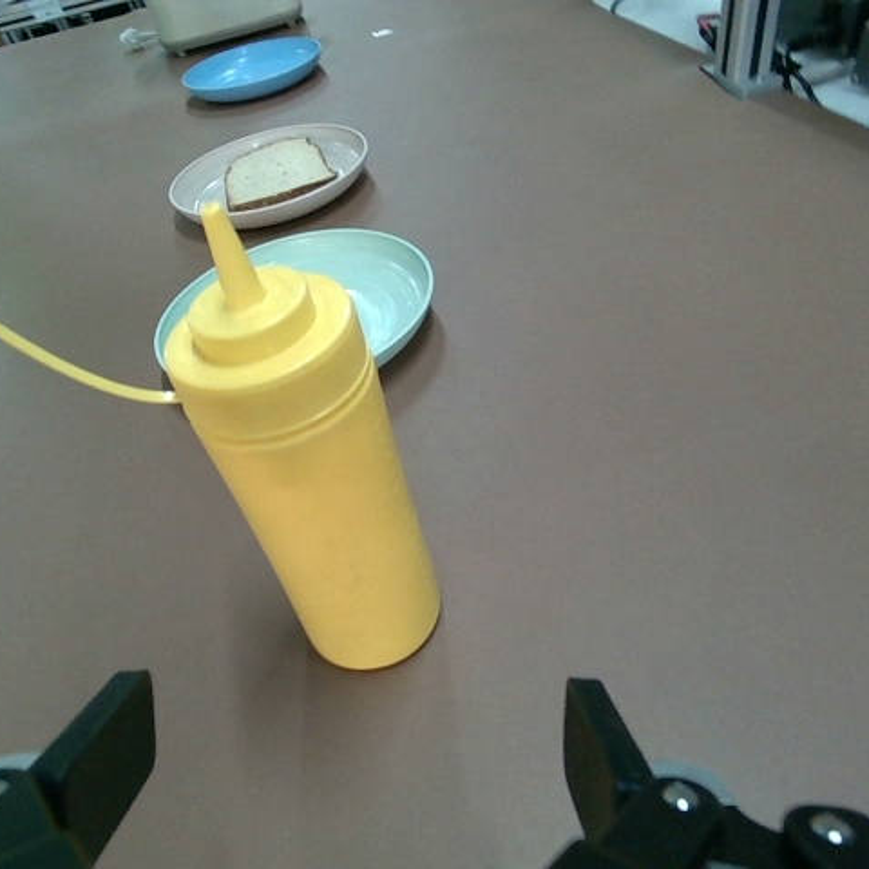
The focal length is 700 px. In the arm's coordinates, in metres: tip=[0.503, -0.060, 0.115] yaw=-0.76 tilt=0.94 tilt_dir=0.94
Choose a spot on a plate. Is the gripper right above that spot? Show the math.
Plate: pixel (384, 272)
Where the gripper would land: (442, 854)
Gap right in the picture ≈ -0.025 m
Gap up in the picture ≈ 0.389 m
Picture right, in the arm's axes = (cos(yaw), sin(yaw)) = (cos(-0.76), sin(-0.76)) = (0.725, -0.689)
Picture up, in the arm's axes = (-sin(yaw), cos(yaw)) = (0.689, 0.725)
Move = gap right * picture right + gap up * picture up = -0.025 * (0.725, -0.689) + 0.389 * (0.689, 0.725) = (0.250, 0.299) m
New position = tip + move = (0.503, -0.060) + (0.250, 0.299) = (0.753, 0.239) m
Distance to move = sqrt(0.250^2 + 0.299^2) = 0.390 m
Lined up (within 0.02 m)? 0.390 >= 0.02, so no
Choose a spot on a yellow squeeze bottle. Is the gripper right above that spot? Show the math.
Yellow squeeze bottle: pixel (268, 357)
Where the gripper would land: (442, 854)
Gap right in the picture ≈ -0.021 m
Gap up in the picture ≈ 0.080 m
Picture right, in the arm's axes = (cos(yaw), sin(yaw)) = (cos(-0.76), sin(-0.76)) = (0.725, -0.689)
Picture up, in the arm's axes = (-sin(yaw), cos(yaw)) = (0.689, 0.725)
Move = gap right * picture right + gap up * picture up = -0.021 * (0.725, -0.689) + 0.080 * (0.689, 0.725) = (0.040, 0.072) m
New position = tip + move = (0.503, -0.060) + (0.040, 0.072) = (0.543, 0.012) m
Distance to move = sqrt(0.040^2 + 0.072^2) = 0.082 m
Lined up (within 0.02 m)? 0.082 >= 0.02, so no
